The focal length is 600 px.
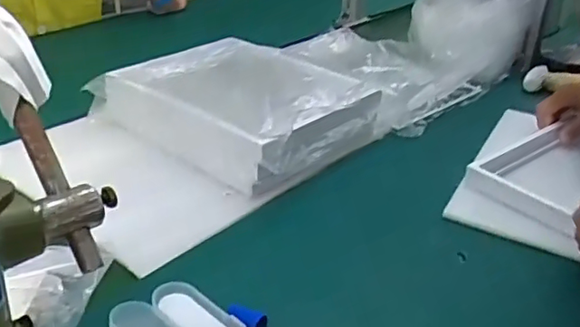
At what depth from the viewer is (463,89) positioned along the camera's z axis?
1007 mm

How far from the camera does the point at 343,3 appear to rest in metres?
1.39

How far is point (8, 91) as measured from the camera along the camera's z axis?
1.239 feet

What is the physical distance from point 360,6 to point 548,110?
0.59 m

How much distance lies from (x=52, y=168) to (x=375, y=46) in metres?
0.83

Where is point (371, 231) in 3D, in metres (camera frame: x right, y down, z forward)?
(0.093, 0.077, 0.686)

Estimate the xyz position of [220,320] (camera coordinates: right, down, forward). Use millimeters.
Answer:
(-65, 145, 558)

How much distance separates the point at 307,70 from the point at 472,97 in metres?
0.30

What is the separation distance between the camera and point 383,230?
687mm

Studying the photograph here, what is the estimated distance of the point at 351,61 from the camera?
1.06m

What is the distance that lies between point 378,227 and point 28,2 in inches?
35.52

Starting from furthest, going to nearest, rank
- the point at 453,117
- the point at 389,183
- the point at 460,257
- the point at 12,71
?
the point at 453,117 → the point at 389,183 → the point at 460,257 → the point at 12,71

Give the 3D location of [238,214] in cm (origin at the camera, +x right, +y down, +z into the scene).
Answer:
(-6.5, 6.3, 75.3)

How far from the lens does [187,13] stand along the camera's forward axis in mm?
1397

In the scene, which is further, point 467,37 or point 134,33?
point 134,33

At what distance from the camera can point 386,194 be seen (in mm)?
757

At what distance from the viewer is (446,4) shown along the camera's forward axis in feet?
3.46

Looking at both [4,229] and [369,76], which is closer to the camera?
[4,229]

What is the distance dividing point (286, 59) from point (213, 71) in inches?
4.56

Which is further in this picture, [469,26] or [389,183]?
[469,26]

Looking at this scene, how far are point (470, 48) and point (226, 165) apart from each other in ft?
1.62

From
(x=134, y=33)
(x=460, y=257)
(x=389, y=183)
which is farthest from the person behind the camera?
(x=134, y=33)

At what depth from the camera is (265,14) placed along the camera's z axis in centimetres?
141.4
